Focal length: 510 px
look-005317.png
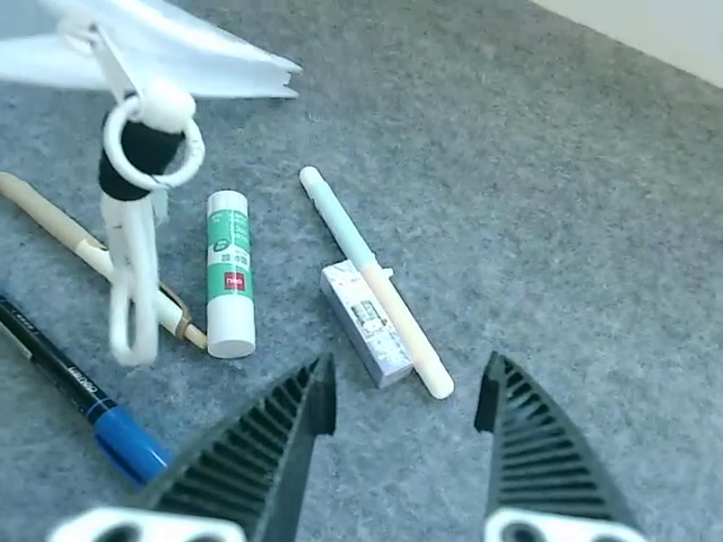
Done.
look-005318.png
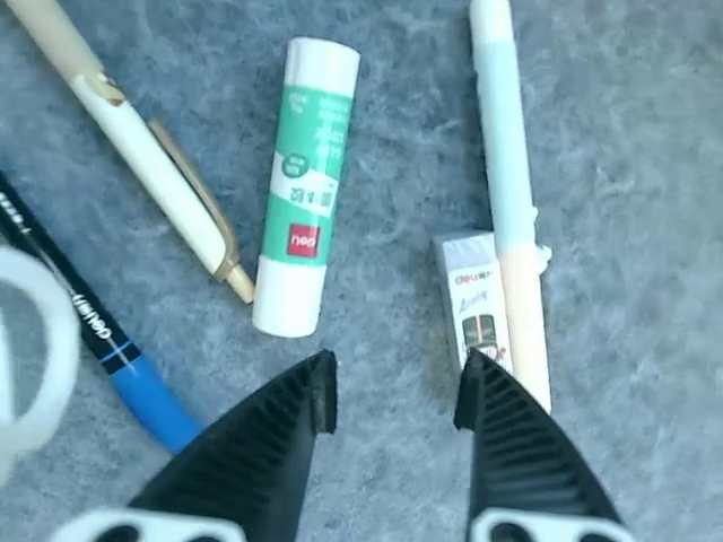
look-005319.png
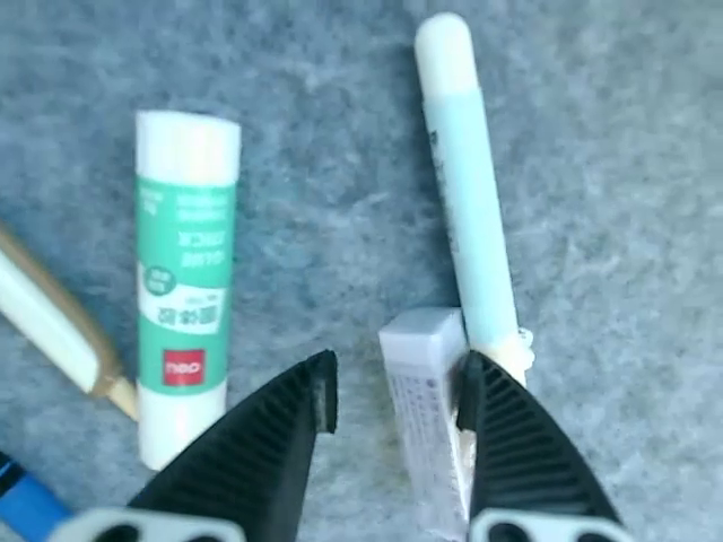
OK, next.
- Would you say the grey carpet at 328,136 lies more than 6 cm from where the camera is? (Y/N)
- Y
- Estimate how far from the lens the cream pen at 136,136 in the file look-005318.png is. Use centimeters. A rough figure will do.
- Maybe 14 cm.
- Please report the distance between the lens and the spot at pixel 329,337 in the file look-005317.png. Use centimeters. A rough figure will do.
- 23 cm, roughly.
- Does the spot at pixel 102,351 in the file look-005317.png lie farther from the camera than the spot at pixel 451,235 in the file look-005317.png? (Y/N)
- N
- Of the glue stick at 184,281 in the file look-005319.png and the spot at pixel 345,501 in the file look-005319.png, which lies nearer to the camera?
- The glue stick at 184,281 in the file look-005319.png is in front.
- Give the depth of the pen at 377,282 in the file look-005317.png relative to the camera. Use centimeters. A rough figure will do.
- It's 24 cm away.
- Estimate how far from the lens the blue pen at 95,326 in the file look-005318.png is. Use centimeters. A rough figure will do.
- The depth is 15 cm.
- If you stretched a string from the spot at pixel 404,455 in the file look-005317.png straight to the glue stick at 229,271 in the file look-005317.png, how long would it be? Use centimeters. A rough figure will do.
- roughly 11 cm
